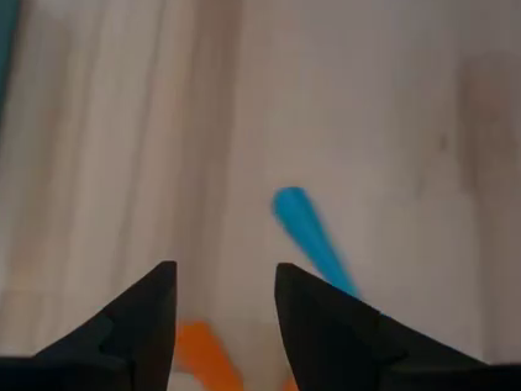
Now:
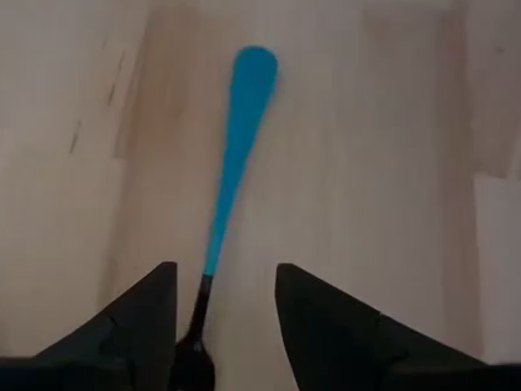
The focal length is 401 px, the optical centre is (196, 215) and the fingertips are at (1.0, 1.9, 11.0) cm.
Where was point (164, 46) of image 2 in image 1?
[479, 92]
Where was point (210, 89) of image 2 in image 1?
out of view
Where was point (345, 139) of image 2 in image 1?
out of view
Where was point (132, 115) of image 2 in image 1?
[469, 156]
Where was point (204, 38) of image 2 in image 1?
[517, 79]
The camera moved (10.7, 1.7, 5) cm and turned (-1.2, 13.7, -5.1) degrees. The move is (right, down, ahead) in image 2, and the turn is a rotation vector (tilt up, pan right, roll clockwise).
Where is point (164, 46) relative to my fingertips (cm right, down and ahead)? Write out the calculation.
Same point in image 1: (479, 92)
Lens distortion: small
With the camera's turn undone = (479, 92) rotated by (1.2, -13.7, 5.1) degrees = (364, 117)
Parallax in x = 364 - 164 = 200 px
Pixels from centre = 364 - 196 = 168 px
Depth = (focal length * move right - pixels from centre * move ahead) / parallax = (401 * 10.7 - 168 * 5) / 200 = (4290.7 - 840) / 200 = 3450.7 / 200 = 17.3 cm
Right of the camera = (x - centre x) * depth / focal length = (164 - 196) * 17.3 / 401 = -1.4 cm
Down from the camera = (y - centre y) * depth / focal length = (46 - 215) * 17.3 / 401 = -7.3 cm
From the fingertips = (right, down, depth) - fingertips = (-1.4, -7.3, 17.3) - (1.0, 1.9, 11.0) = (-2.4, -9.2, 6.3) cm
If I closed now, would that point be between the fingertips? no
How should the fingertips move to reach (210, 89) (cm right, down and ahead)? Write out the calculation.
Same point in image 1: out of view, so can't triangulate
Depth ~ 16.3 cm
Right of the camera = (x - centre x) * depth / focal length = (210 - 196) * 16.3 / 401 = 0.6 cm
Down from the camera = (y - centre y) * depth / focal length = (89 - 215) * 16.3 / 401 = -5.1 cm
From the fingertips = (right, down, depth) - fingertips = (0.6, -5.1, 16.3) - (1.0, 1.9, 11.0) = (-0.4, -7.0, 5.3) cm
If I closed now, would that point be between the fingertips? no
